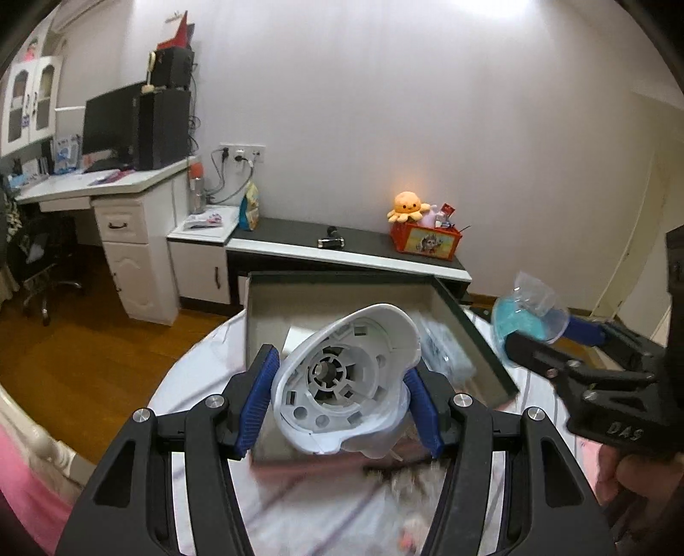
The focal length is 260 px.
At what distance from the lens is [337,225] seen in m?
1.435

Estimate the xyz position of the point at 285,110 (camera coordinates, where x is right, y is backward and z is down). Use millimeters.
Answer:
(-245, -1072, -832)

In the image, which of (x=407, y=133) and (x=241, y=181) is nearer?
(x=407, y=133)

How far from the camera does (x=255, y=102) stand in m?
1.036

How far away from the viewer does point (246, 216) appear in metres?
1.181

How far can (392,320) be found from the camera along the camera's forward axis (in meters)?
0.098

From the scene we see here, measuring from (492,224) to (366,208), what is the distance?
0.824m

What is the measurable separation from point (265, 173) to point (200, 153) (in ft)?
1.284

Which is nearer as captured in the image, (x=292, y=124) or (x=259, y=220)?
(x=292, y=124)

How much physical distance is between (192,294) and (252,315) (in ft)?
3.592

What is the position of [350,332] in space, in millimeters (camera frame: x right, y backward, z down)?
(6, -106, 21)

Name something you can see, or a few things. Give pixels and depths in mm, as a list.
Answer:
- dark-rimmed storage box [470, 329]: 318 mm
- white plastic housing [342, 380]: 109 mm

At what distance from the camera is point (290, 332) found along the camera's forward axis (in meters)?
0.299

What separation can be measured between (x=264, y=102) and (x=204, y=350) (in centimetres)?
123.5

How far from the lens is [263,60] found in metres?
0.905

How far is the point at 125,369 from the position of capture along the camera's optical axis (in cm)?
86.3

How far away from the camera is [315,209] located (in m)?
1.381

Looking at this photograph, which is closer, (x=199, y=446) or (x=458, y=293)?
(x=199, y=446)
